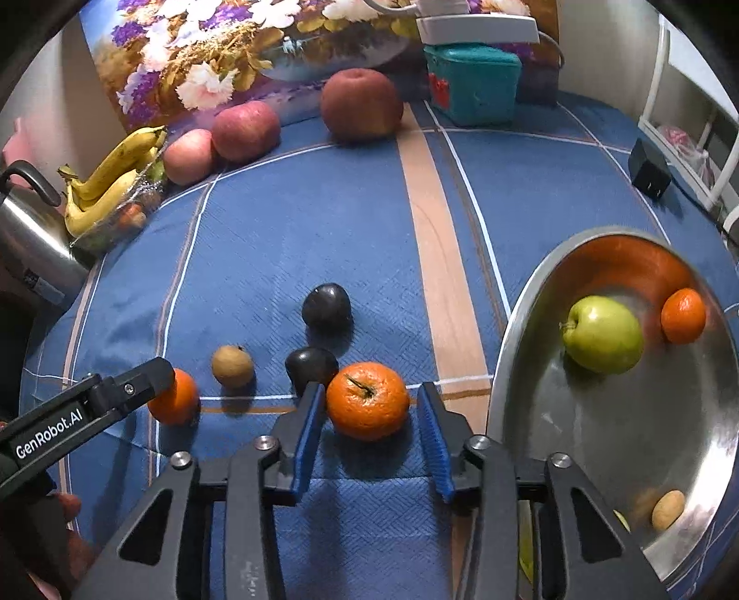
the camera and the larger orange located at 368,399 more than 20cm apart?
no

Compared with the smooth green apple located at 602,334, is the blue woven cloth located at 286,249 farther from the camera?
yes

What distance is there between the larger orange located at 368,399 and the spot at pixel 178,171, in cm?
32.2cm or so.

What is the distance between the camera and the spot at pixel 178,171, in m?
It's 0.239m away.

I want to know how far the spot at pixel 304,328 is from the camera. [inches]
Depth: 6.4in.

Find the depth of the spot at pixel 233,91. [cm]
Approximately 23.0cm.

